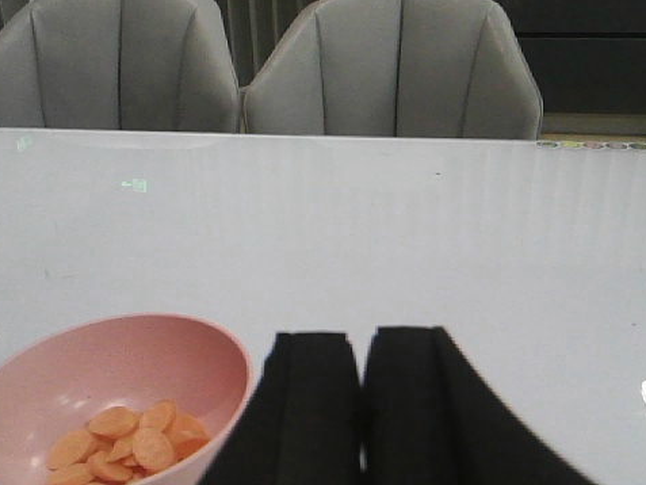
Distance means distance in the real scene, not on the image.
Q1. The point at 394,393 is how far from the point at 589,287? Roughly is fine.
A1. 45 cm

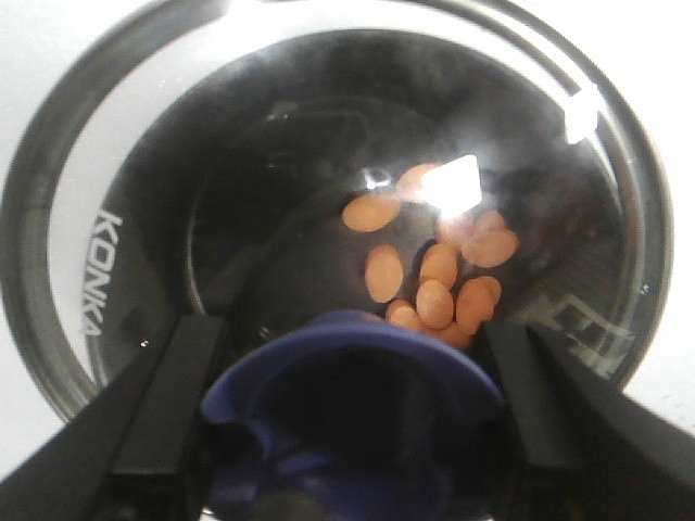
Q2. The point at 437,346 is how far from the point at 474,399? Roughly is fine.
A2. 1 cm

